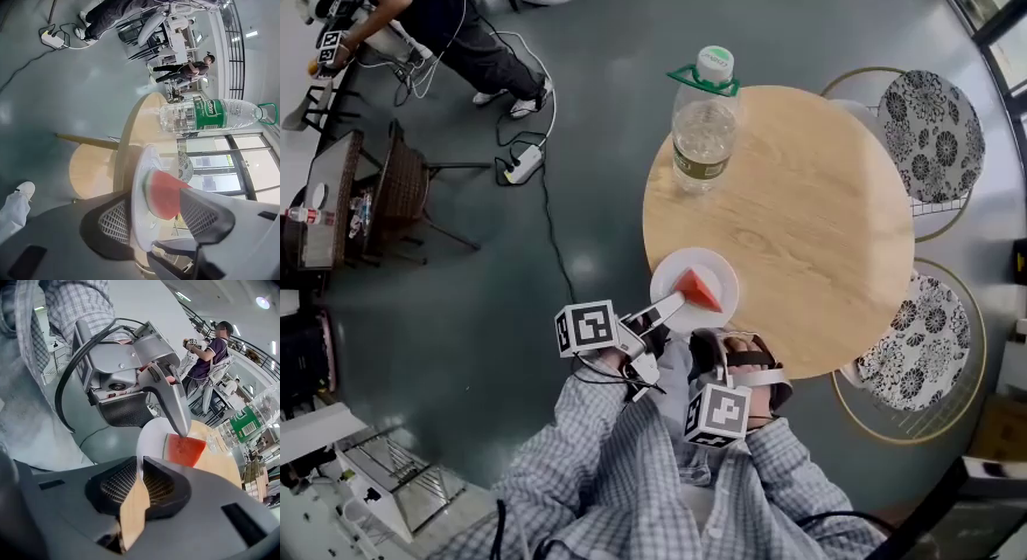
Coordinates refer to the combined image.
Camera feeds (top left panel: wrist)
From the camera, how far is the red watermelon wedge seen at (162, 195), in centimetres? Maybe 10.6 centimetres.
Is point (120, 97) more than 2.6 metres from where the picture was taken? no
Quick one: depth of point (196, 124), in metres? The depth is 0.194 metres.
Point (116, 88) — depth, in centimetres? Approximately 116.3 centimetres.
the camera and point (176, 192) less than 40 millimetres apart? no
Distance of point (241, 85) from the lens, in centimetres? I'd estimate 209.8 centimetres.
